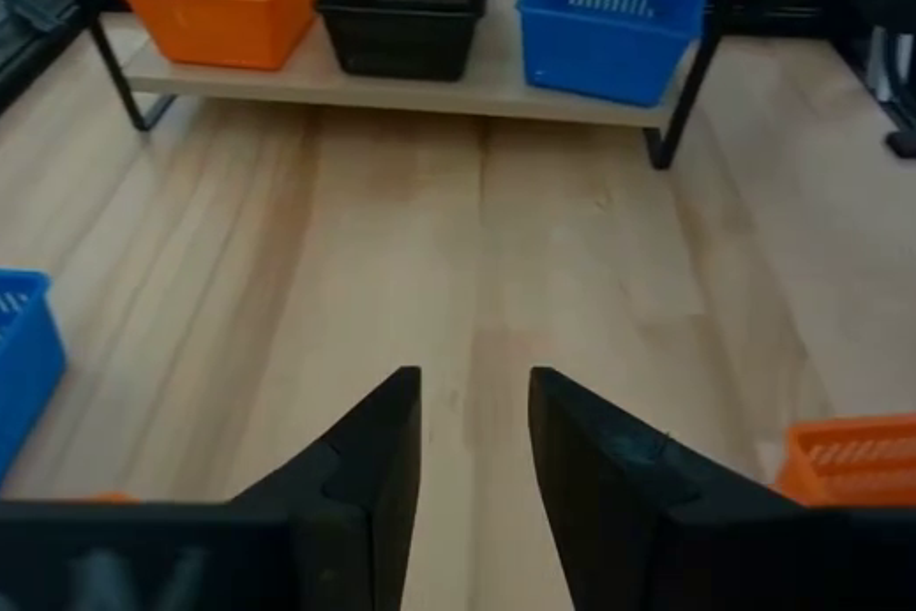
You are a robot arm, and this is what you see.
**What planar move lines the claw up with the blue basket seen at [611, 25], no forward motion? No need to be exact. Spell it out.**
right by ten centimetres and up by nine centimetres

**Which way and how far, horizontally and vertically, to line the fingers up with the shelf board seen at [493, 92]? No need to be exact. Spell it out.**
right by three centimetres and up by five centimetres

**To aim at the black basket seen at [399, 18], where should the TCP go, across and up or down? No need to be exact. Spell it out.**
left by three centimetres and up by ten centimetres

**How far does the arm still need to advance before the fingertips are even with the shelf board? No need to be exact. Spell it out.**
thirty-three centimetres

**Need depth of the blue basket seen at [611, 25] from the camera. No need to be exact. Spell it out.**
thirty-five centimetres

